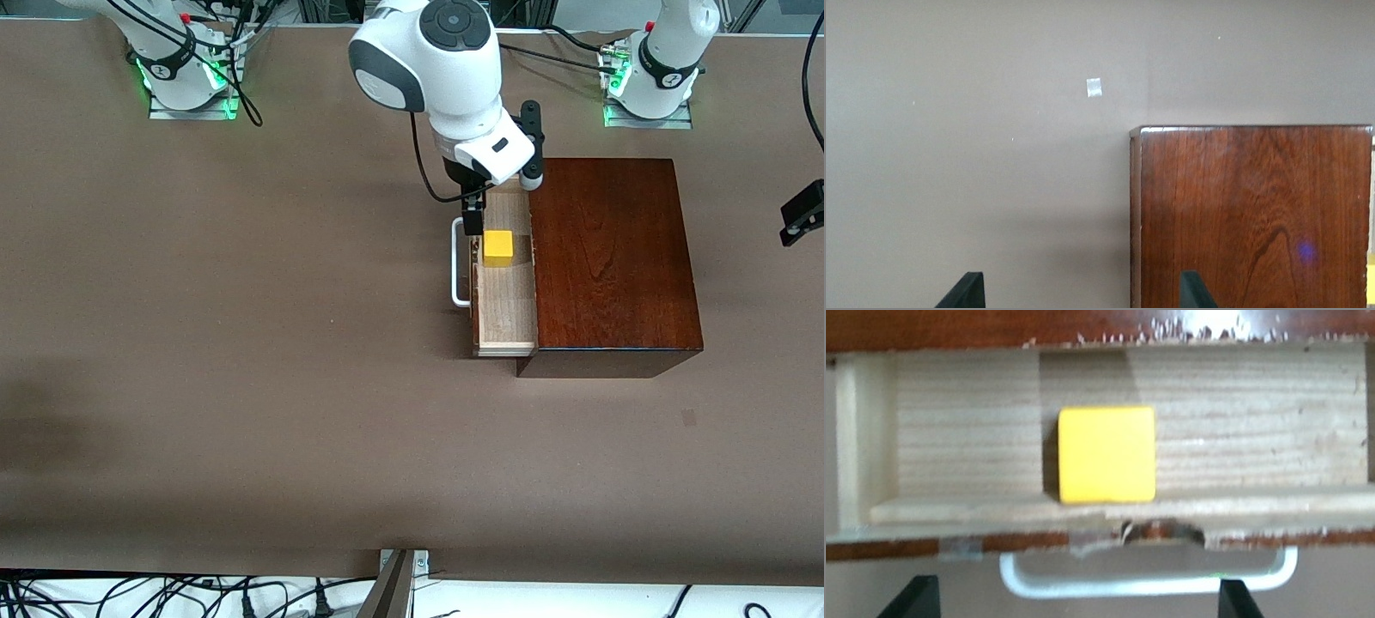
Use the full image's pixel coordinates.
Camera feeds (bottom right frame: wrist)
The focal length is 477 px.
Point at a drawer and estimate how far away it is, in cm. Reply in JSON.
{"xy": [965, 440], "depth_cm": 28.6}
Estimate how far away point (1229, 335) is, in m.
0.210
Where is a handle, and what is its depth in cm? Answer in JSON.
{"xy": [1149, 586], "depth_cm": 29.0}
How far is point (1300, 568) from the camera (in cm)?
41.7
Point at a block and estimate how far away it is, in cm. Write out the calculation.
Location: (1106, 454)
Opposite edges: (1058, 454), (1155, 454)
Size in pixels = 1155 − 1058 = 97 px
Physical size ≈ 5.0 cm
Depth = focal length × physical size ÷ size in pixels = 477 × 5.0 ÷ 97 = 24.6 cm
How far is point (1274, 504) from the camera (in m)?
0.258
